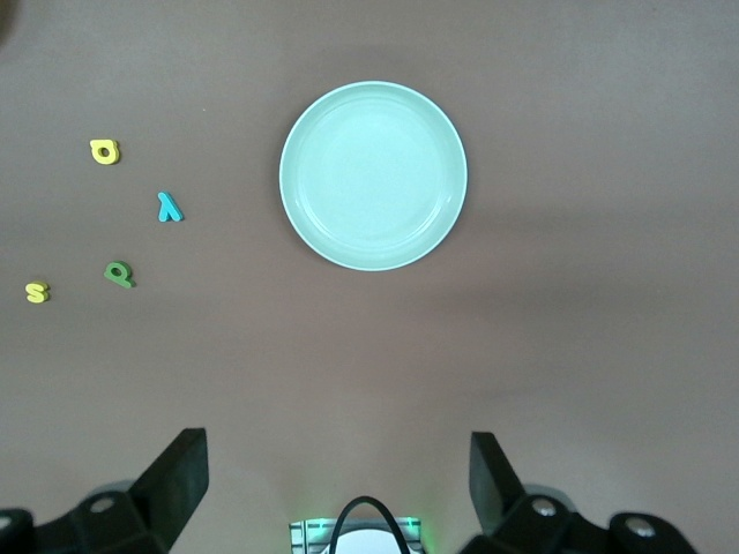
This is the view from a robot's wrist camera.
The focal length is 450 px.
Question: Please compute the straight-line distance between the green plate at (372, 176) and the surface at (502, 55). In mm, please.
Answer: 182 mm.

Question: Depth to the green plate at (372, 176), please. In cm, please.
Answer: 49.0 cm.

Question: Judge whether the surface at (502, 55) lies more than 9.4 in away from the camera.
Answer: Yes.

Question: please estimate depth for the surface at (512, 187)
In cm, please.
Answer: 50.6 cm.

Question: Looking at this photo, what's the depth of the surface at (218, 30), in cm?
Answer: 44.0 cm.

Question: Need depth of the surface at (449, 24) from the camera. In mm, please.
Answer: 447 mm.

